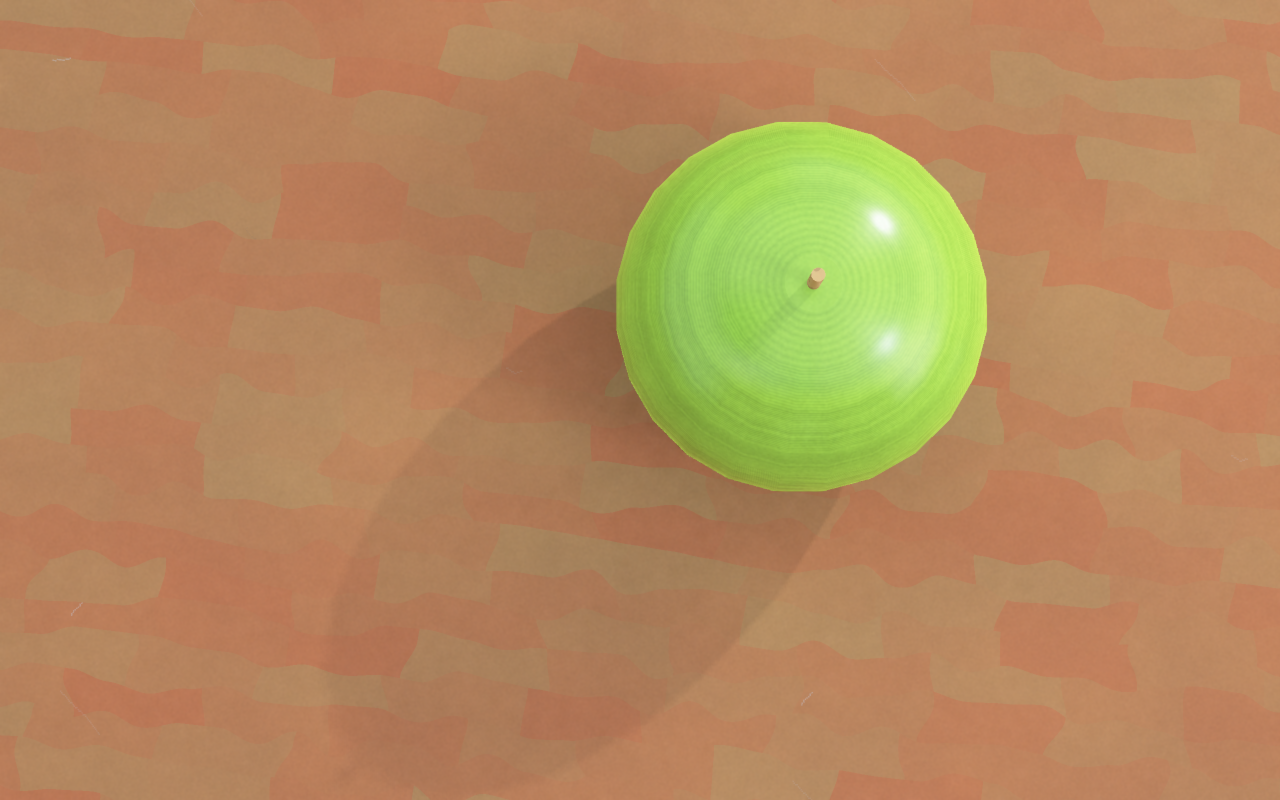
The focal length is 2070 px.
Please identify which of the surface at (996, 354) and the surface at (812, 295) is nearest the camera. The surface at (812, 295) is nearer.
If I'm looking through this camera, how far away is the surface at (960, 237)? Around 392 mm.
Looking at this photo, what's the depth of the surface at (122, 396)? 442 mm, roughly.
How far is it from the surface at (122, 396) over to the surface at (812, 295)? That's roughly 157 mm.
